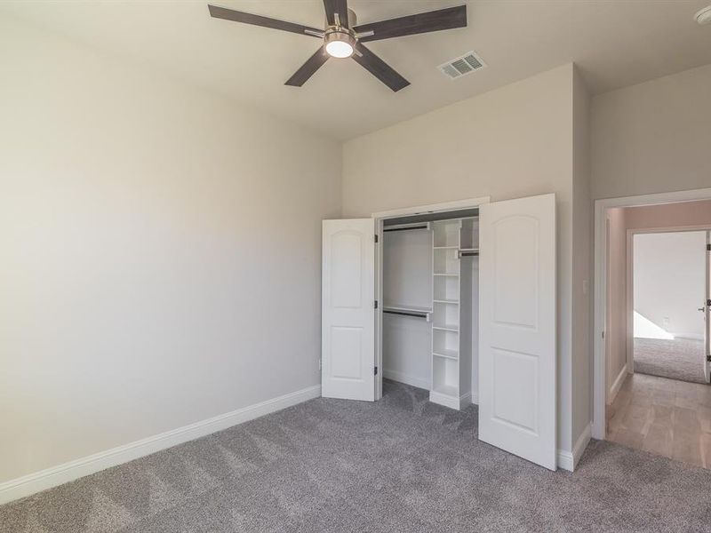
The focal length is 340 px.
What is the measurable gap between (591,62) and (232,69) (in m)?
2.87

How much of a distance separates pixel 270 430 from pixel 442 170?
3063 millimetres

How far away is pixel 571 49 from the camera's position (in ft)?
8.29

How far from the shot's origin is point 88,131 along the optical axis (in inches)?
101

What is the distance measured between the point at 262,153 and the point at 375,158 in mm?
1332

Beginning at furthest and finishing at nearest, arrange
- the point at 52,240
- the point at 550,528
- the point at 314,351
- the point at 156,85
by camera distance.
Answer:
the point at 314,351, the point at 156,85, the point at 52,240, the point at 550,528

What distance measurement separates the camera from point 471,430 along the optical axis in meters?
3.24

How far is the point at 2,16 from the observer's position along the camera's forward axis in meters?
2.25

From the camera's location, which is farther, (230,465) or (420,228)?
(420,228)

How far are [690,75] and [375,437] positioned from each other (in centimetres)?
401

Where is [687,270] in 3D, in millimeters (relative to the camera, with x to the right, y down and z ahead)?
(7333, 88, 7535)

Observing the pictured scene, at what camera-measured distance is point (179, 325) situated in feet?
9.98

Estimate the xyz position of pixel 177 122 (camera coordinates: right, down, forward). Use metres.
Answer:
(-1.57, -1.27, 3.03)

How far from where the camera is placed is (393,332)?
15.7 ft

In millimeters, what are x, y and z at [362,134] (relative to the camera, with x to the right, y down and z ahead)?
(83, -1634, 4249)

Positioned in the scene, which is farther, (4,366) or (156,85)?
(156,85)

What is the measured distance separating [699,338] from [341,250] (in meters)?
8.47

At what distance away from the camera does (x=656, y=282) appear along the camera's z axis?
7885mm

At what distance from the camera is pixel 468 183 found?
10.8ft

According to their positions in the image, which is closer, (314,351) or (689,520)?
(689,520)

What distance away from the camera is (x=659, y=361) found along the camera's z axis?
582 cm

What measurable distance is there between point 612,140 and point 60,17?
439cm

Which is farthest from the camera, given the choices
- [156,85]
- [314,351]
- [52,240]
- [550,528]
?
[314,351]
